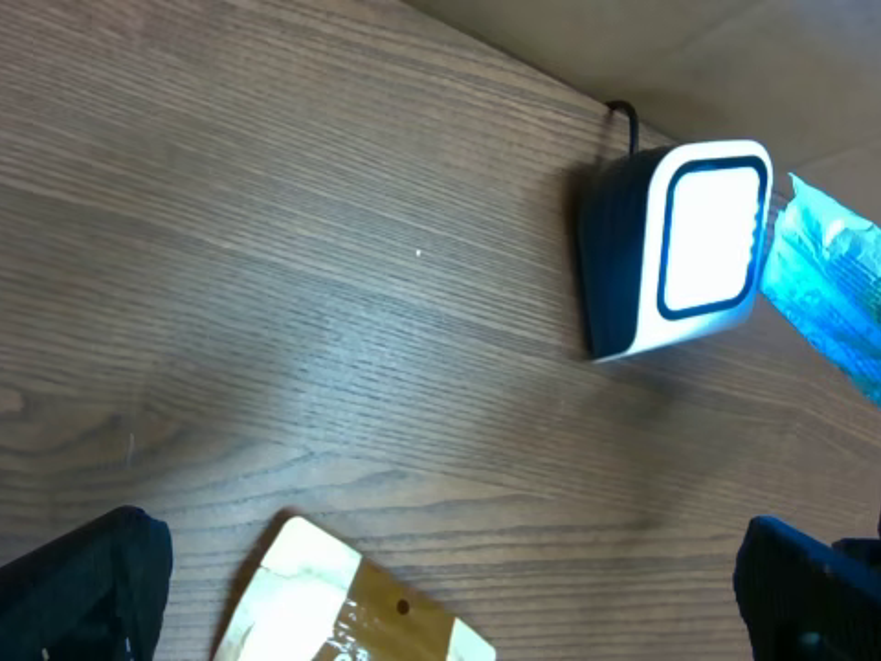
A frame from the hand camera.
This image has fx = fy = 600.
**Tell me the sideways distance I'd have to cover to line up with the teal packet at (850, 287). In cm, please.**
Right: 19.2 cm.

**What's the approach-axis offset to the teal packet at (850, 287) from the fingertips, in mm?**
Approximately 191 mm.

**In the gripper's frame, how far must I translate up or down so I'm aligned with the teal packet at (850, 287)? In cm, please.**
Down: 3.2 cm.

